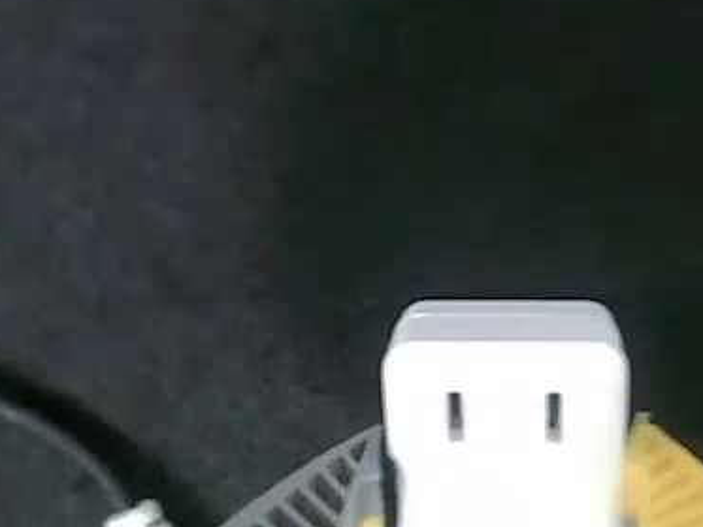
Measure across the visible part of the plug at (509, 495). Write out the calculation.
Actual span ~ 2.8 cm
Endpoints: (398, 495), (621, 495)
Apparent span = 621 - 398 = 223 px
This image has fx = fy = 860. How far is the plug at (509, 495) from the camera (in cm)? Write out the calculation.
Depth = focal length * actual span / apparent span = 860 * 2.8 / 223 = 10.8 cm
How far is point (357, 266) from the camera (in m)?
0.12
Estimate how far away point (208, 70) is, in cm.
11.1
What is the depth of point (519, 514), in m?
0.11
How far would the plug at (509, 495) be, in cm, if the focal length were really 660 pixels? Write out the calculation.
Depth = focal length * actual span / apparent span = 660 * 2.8 / 223 = 8.3 cm
